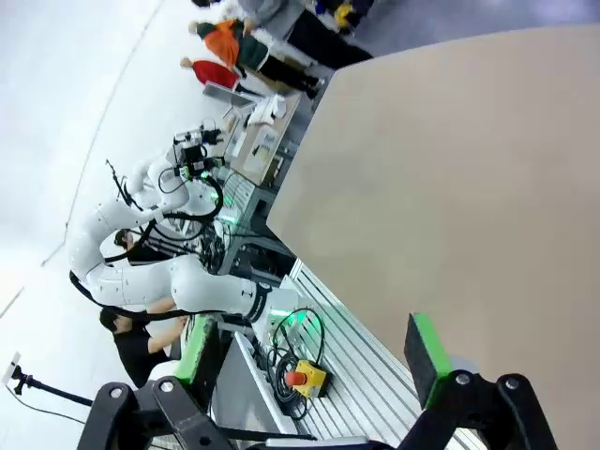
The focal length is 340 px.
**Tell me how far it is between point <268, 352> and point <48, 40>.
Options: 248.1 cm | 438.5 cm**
438.5 cm

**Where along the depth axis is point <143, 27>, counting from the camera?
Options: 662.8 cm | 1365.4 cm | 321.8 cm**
321.8 cm

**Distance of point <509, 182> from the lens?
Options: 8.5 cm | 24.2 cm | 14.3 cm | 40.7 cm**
40.7 cm

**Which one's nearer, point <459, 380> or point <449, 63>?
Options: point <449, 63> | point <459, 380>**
point <459, 380>

